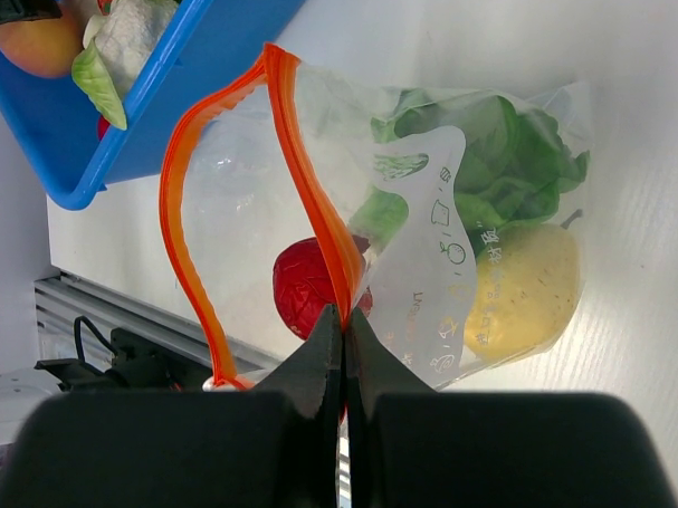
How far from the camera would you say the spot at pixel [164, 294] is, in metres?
0.556 metres.
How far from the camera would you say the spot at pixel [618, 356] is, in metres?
0.307 metres.
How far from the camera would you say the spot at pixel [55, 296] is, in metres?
0.691 metres.
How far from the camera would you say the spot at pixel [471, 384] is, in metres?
0.368 metres.
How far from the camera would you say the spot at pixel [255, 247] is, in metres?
0.465 metres.
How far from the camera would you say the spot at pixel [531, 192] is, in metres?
0.249 metres.
